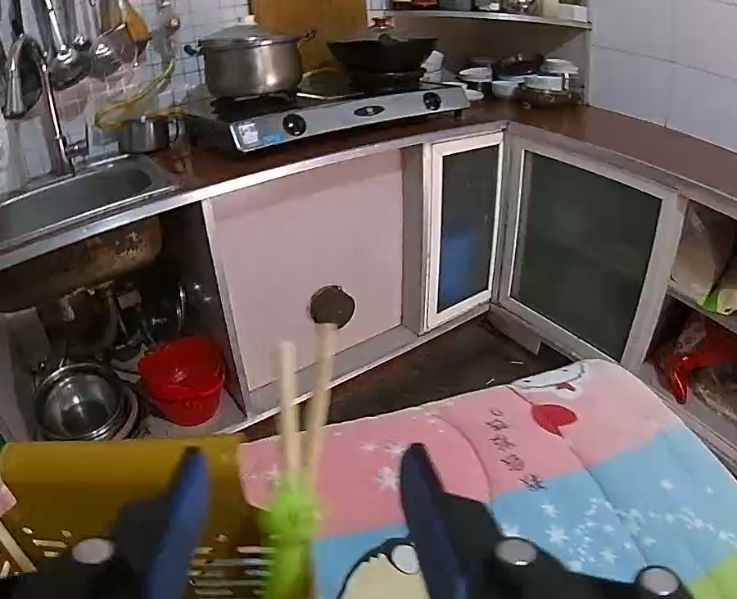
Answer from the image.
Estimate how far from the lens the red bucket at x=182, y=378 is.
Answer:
122.1 cm
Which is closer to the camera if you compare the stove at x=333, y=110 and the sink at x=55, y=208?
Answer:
The sink
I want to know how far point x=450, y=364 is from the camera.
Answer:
156.9 cm
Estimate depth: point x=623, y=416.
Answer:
36.8 cm
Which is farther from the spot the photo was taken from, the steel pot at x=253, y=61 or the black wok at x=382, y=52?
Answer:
The black wok
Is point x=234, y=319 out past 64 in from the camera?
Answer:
No
